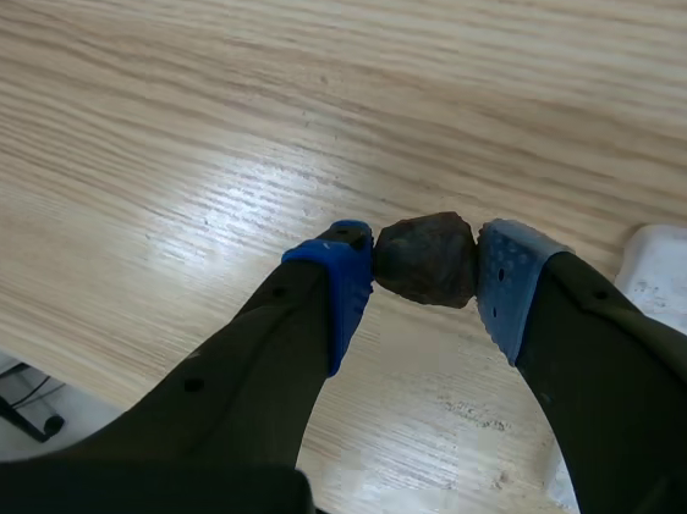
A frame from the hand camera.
how wide would u say the small dark lumpy rock is
(Unit: cm) 2.9 cm
the depth at the small dark lumpy rock? (Unit: cm) 13.2 cm
